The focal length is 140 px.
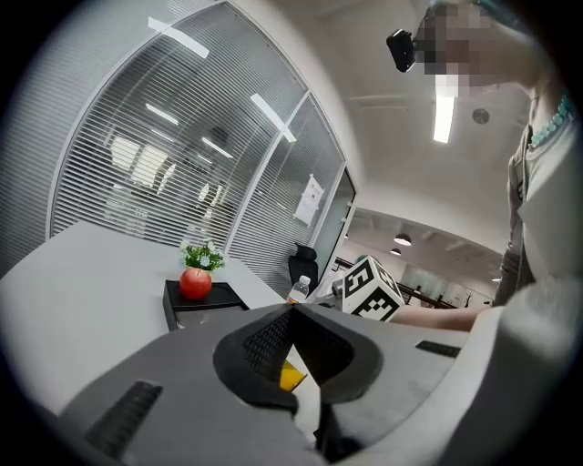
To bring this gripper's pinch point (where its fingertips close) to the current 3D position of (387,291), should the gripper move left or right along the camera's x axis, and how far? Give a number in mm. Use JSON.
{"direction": "right", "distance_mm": 110}

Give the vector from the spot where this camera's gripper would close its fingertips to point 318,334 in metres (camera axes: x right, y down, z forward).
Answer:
(0.008, 0.009, -0.037)

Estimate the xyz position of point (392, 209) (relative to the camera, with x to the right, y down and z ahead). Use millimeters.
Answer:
(1852, -438, 2211)

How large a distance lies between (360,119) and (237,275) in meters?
2.813

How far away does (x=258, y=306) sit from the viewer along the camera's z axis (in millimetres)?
513

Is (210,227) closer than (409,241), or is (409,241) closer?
(210,227)

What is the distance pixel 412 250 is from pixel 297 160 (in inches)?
187.70

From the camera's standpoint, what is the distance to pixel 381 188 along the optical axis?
240.2 centimetres

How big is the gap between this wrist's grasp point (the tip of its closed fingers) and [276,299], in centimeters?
59.5

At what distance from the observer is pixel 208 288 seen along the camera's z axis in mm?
301

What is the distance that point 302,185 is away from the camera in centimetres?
131.4

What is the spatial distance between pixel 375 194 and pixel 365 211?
40.4cm

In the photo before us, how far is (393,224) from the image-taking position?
3681 mm

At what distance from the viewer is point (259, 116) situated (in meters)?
0.776

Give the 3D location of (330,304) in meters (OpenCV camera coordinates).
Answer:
(0.068, 0.128, 0.226)

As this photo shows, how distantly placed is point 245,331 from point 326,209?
1.790 meters

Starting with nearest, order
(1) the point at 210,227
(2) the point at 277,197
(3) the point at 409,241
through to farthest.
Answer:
(1) the point at 210,227 < (2) the point at 277,197 < (3) the point at 409,241

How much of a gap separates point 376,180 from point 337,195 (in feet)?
4.184

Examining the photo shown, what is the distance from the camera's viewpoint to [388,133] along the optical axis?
197.0 centimetres

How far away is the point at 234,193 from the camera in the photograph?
86.1 cm

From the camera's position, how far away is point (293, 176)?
3.908 ft

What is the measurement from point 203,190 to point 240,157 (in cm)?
31.8

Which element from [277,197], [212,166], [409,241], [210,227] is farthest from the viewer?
[409,241]

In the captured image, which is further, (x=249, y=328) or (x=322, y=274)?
(x=322, y=274)

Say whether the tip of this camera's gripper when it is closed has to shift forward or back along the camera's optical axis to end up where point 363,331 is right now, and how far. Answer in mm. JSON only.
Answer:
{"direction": "back", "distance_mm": 54}

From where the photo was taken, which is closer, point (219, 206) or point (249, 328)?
point (249, 328)

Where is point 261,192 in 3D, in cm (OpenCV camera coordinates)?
(-23.1, -31.1, 100.9)
